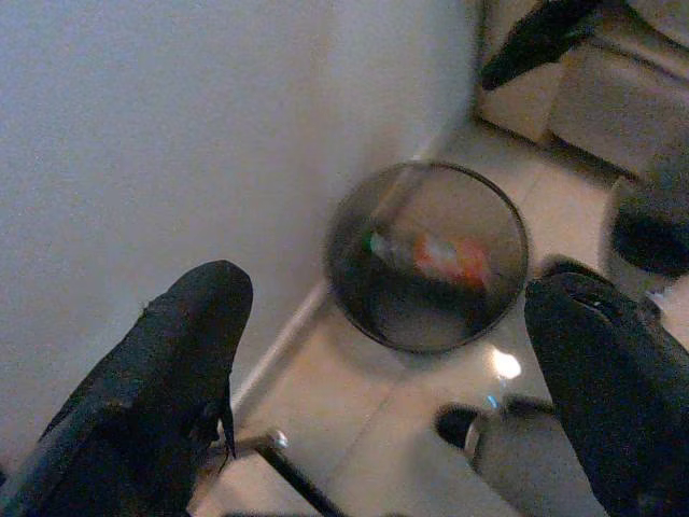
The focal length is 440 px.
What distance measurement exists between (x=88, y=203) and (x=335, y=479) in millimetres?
578

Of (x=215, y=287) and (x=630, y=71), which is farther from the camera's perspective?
(x=630, y=71)

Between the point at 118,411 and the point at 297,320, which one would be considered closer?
the point at 118,411

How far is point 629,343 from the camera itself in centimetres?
6.9

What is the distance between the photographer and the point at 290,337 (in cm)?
66.2

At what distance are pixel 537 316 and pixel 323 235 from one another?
0.484m

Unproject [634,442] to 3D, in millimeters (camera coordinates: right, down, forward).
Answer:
(43, 27, 65)

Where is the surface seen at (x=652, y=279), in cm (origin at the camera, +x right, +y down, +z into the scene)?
(22.9, 1.4, 32.6)

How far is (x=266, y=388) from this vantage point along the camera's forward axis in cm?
68.6

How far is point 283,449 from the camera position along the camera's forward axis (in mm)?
698

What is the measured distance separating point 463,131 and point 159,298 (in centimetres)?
79.3

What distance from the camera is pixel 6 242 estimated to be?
24.9cm

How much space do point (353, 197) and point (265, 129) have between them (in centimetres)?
21.5

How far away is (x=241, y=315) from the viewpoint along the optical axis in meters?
0.097

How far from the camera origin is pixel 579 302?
0.082 meters

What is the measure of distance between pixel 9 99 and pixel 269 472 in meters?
0.597

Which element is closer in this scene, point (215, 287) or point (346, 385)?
point (215, 287)

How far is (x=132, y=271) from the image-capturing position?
13.21 inches

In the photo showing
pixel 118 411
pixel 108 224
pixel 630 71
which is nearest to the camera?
pixel 118 411

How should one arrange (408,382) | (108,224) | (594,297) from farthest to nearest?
(408,382) → (108,224) → (594,297)

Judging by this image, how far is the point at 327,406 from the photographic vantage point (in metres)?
0.718

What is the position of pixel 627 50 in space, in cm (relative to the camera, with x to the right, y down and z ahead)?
(34.9, -26.3, 54.3)
